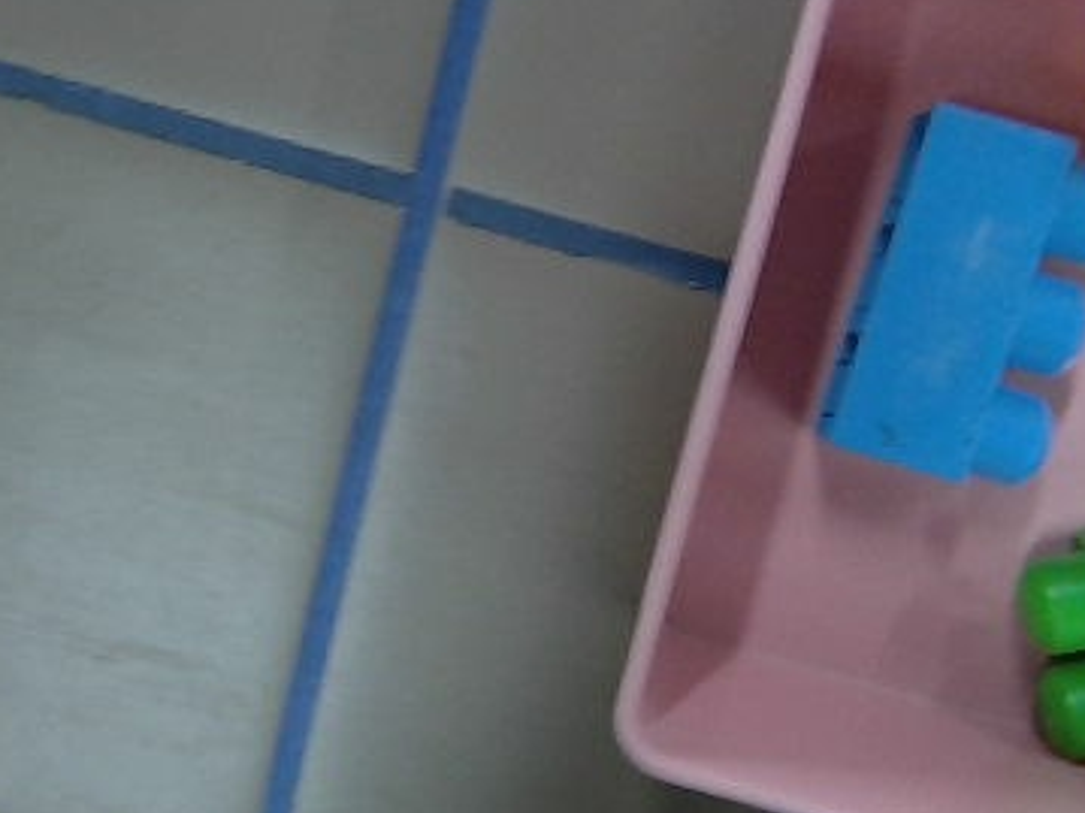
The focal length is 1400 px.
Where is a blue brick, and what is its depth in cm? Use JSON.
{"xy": [962, 306], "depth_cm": 37.2}
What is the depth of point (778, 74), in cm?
40.2
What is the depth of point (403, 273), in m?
0.420
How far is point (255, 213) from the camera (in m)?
0.422
